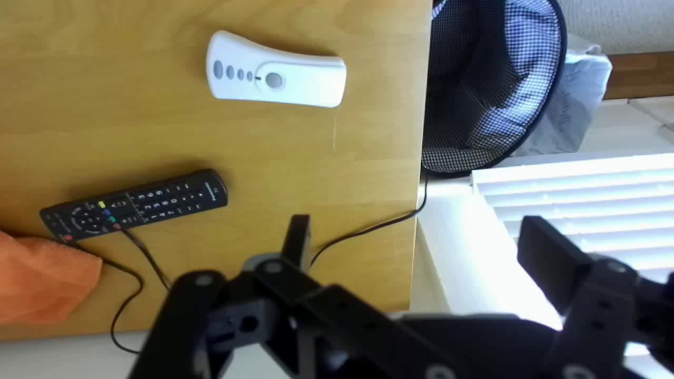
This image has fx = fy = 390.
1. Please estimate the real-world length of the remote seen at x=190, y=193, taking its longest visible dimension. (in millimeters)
I'd say 214 mm.
